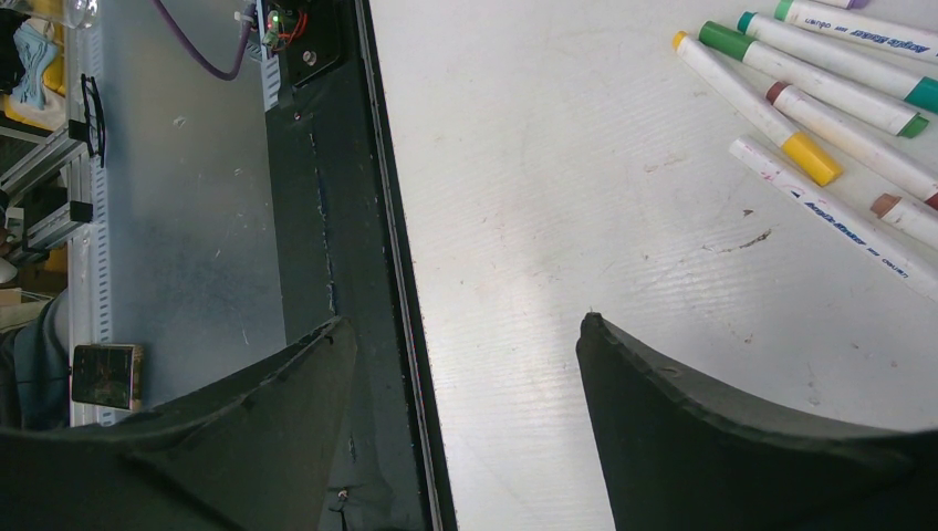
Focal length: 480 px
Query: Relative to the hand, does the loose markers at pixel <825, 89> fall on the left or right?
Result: right
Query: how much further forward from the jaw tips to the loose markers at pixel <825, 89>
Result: 0.150 m
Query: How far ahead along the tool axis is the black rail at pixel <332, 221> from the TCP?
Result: 0.228 m
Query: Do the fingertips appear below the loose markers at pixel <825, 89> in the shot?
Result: yes
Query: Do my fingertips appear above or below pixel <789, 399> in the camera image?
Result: above
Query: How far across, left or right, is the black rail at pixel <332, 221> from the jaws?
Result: left: 0.124 m
